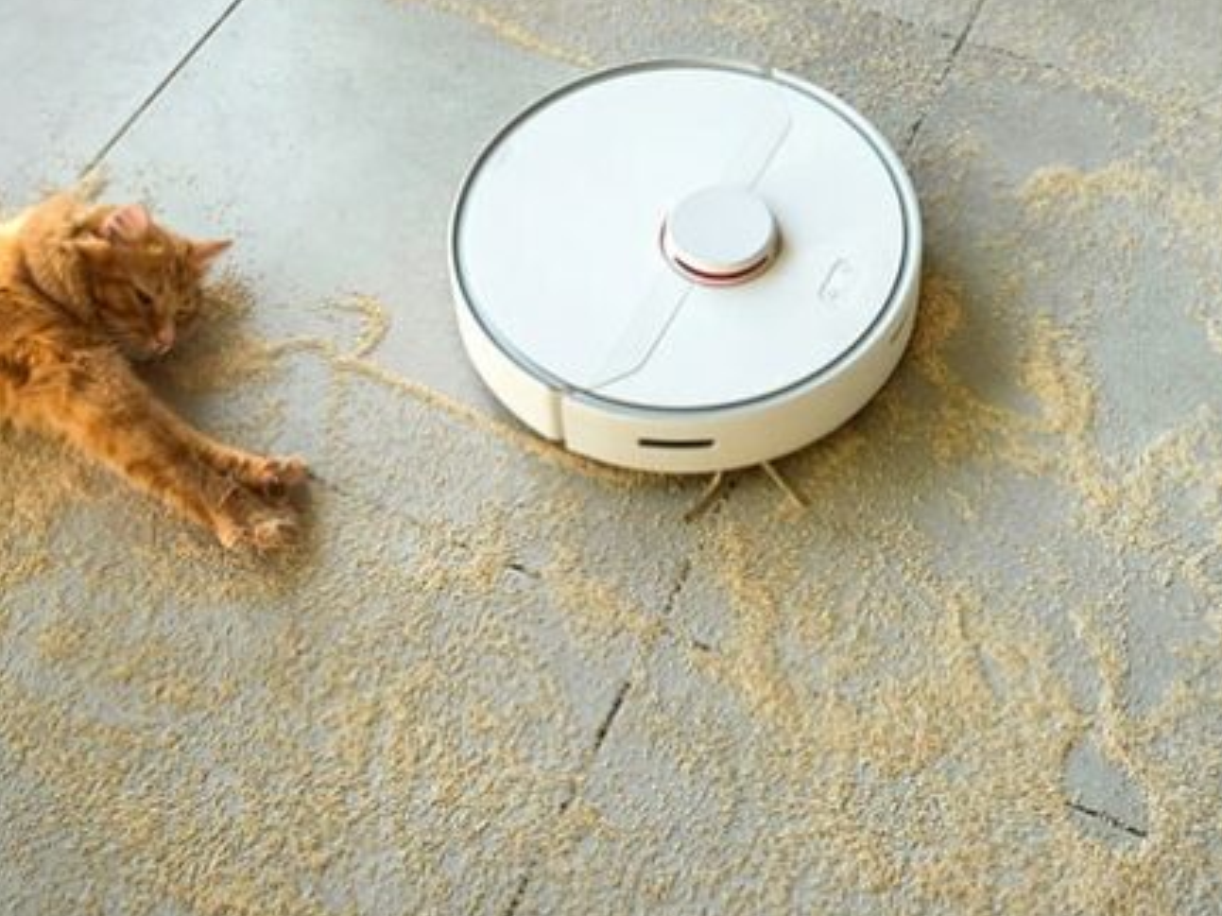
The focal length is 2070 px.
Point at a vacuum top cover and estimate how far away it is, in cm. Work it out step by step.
Pixel: (681, 236)
Edges: (455, 248), (914, 225)
Apparent size = sqrt((914 - 455)^2 + (248 - 225)^2) = 460 px
Real size: about 34.6 cm
Distance = focal length * real size / apparent size = 2070 * 34.6 / 460 = 155.7 cm
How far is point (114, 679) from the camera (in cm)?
149.5
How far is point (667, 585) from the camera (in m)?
1.493
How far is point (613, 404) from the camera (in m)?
1.482
